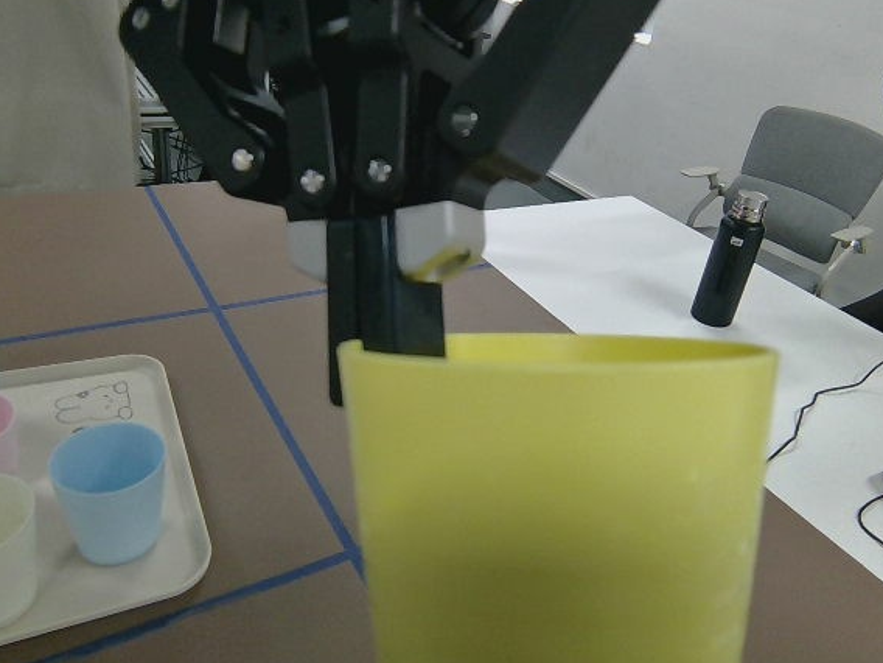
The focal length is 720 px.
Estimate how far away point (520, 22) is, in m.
0.126
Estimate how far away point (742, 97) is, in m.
2.772
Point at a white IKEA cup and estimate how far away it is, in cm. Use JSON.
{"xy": [3, 501], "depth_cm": 48.6}
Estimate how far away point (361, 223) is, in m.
0.141
